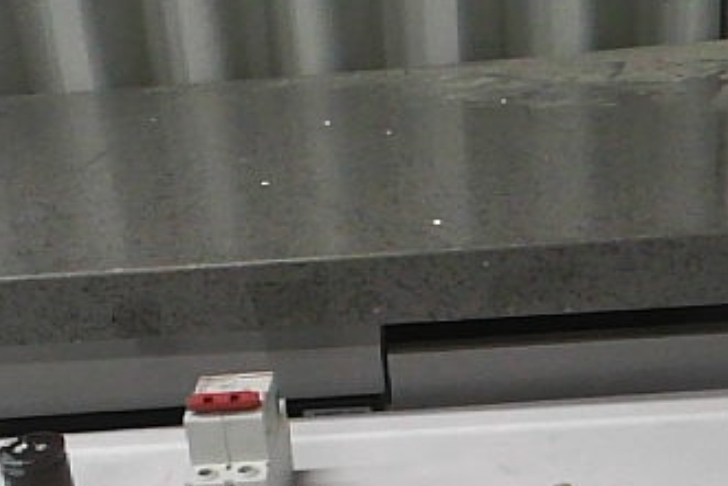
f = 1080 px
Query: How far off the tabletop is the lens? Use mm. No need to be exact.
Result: 275 mm
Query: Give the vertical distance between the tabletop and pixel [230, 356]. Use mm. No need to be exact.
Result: 39 mm
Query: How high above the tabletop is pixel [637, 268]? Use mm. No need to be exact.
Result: 80 mm
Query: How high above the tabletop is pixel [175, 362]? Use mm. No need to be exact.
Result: 40 mm
